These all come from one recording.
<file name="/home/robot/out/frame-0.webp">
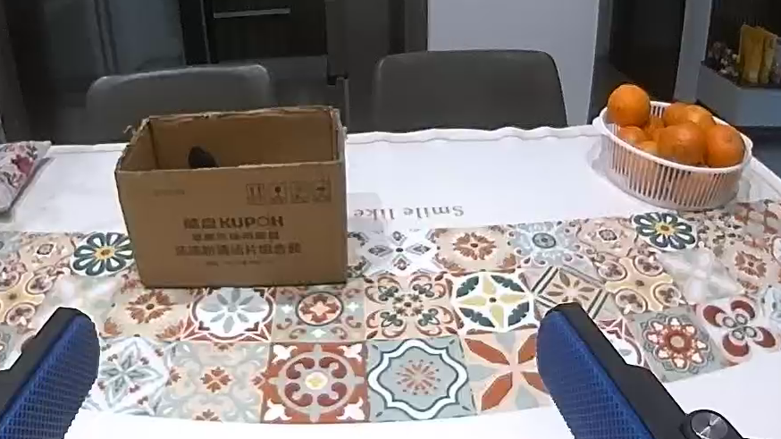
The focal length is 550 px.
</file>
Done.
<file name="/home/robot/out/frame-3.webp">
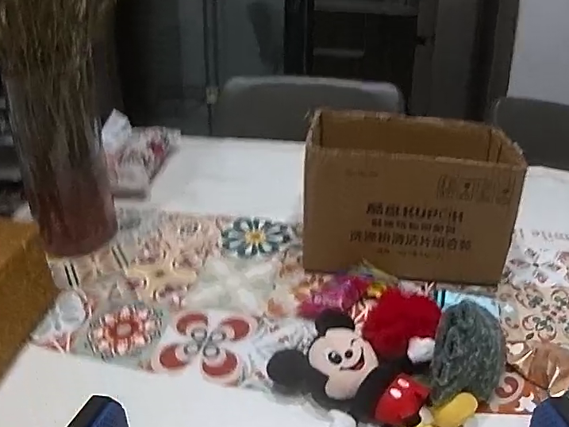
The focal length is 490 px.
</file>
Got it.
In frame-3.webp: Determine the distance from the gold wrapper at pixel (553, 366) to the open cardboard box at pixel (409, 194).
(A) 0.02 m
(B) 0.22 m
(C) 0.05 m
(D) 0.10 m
B
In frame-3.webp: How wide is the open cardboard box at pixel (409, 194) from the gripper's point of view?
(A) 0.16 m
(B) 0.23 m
B
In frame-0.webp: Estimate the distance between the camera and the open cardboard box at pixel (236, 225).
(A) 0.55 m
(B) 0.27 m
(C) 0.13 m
A
